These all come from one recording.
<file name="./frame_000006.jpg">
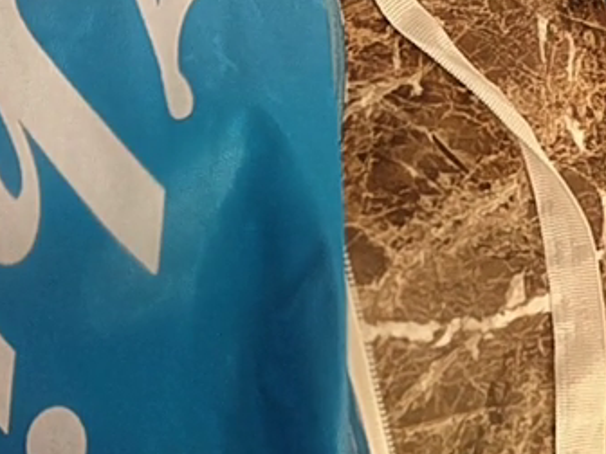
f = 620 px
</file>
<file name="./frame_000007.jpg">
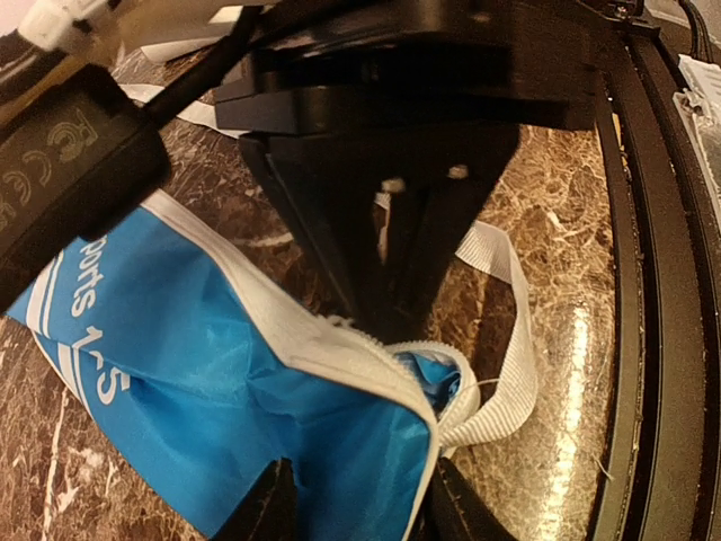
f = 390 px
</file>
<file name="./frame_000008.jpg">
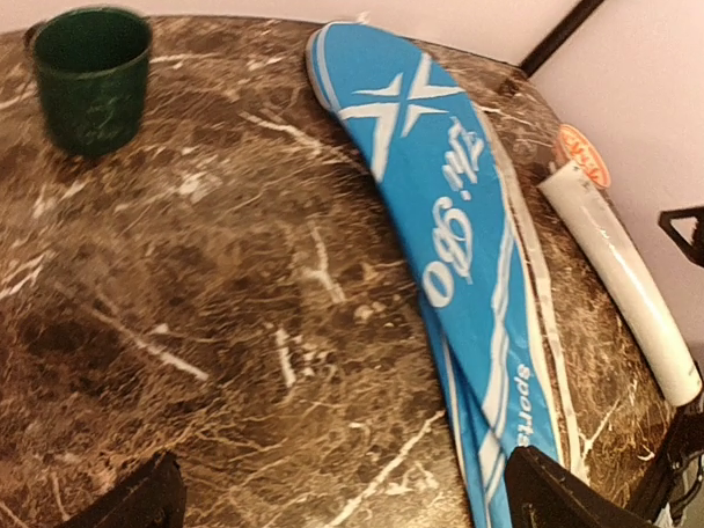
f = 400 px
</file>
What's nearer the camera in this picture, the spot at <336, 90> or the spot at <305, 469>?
Between the spot at <336, 90> and the spot at <305, 469>, the one that comes first in depth is the spot at <305, 469>.
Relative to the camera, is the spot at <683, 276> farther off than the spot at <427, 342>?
Yes
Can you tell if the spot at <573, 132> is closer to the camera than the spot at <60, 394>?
No
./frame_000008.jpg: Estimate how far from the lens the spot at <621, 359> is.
The estimated depth of the spot at <621, 359> from the camera is 0.430 metres.
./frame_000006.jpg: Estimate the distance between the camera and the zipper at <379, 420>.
From where the picture was taken, the zipper at <379, 420> is about 0.161 metres away.
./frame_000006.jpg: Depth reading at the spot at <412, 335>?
The picture puts the spot at <412, 335> at a depth of 0.171 metres.
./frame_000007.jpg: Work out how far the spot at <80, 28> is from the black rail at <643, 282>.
distance from the spot at <80, 28> to the black rail at <643, 282> is roughly 0.181 metres
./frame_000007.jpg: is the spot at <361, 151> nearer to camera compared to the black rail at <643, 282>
Yes
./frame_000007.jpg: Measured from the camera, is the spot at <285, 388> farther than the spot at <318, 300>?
No
